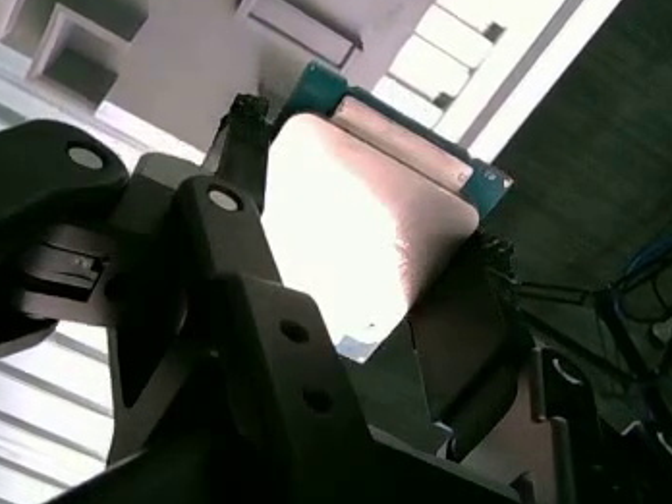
The distance between the lens and the spot at (x=35, y=211) is 91 mm.
The scene depth at the spot at (x=532, y=443) is 102 mm.
Comparing the spot at (x=495, y=224) and the spot at (x=489, y=491), the more distant object is the spot at (x=495, y=224).
The spot at (x=626, y=479) lies at roughly 96 mm from the camera.
